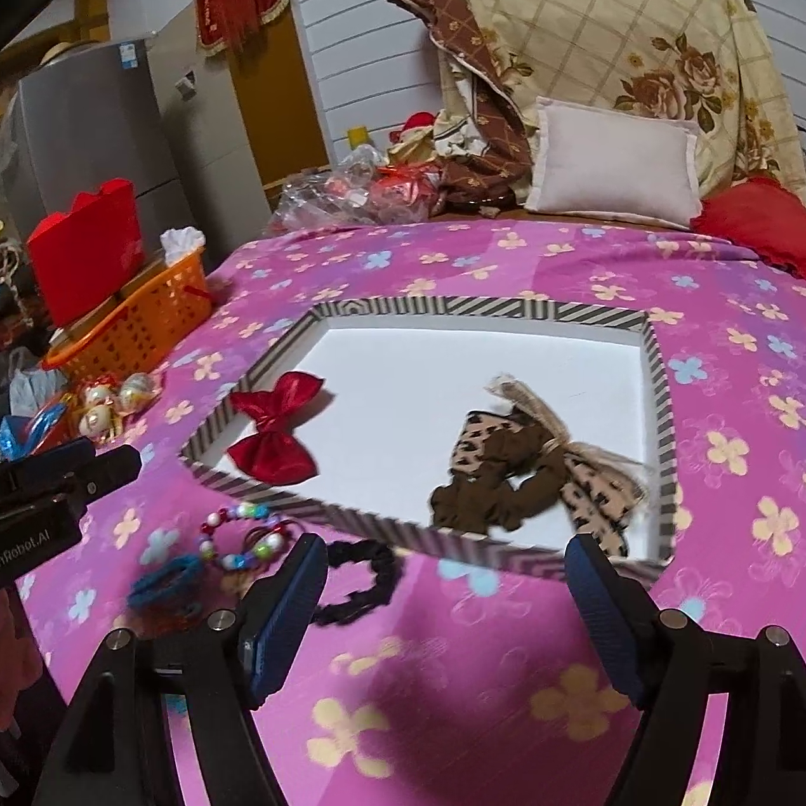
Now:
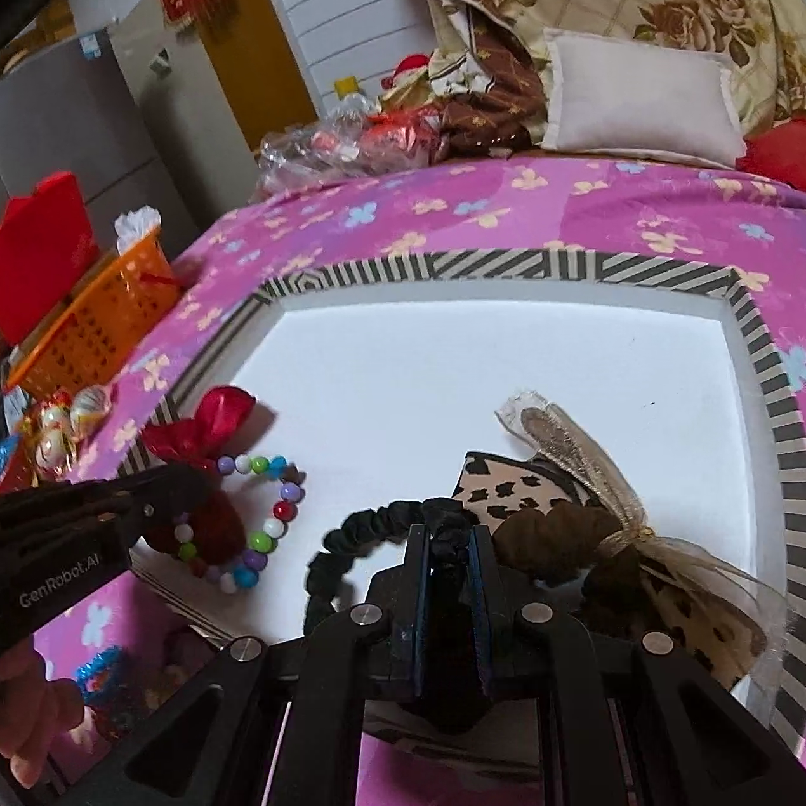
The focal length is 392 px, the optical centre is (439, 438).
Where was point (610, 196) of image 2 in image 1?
[572, 257]
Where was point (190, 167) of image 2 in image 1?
[202, 192]
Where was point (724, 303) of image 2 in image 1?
[640, 333]
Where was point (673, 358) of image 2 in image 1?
[598, 365]
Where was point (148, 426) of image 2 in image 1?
[234, 393]
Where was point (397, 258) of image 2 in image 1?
[422, 298]
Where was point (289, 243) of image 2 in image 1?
[315, 276]
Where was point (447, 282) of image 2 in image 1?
[455, 317]
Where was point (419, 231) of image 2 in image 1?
[426, 278]
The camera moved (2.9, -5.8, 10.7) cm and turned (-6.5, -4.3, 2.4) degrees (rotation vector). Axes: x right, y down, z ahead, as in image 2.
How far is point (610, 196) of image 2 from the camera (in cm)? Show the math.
Match in image 1: (572, 257)
Lens distortion: too large to triangulate
Depth by eye ≈ 28.1 cm
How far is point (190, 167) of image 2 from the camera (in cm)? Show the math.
Match in image 1: (202, 192)
Lens distortion: too large to triangulate
Depth by eye ≈ 106.6 cm
